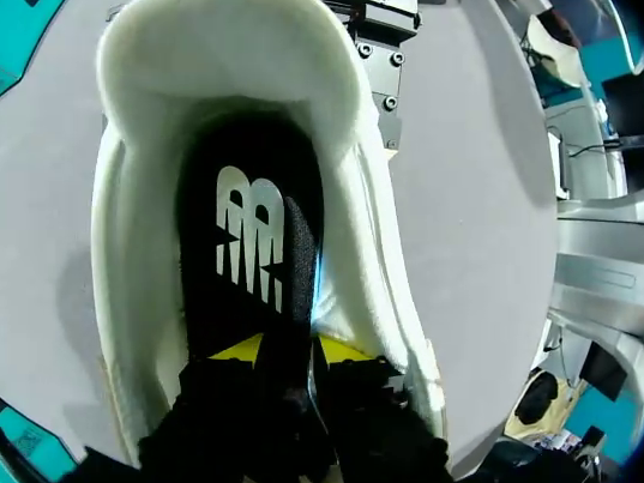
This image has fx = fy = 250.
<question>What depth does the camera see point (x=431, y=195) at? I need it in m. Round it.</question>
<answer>0.16 m</answer>
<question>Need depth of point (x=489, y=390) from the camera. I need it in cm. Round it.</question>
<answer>21 cm</answer>
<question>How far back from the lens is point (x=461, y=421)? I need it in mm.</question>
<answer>200 mm</answer>
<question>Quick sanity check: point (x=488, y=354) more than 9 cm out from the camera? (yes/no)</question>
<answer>Yes</answer>
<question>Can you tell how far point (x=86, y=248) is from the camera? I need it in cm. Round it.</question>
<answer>11 cm</answer>
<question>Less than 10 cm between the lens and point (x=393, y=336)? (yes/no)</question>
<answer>Yes</answer>
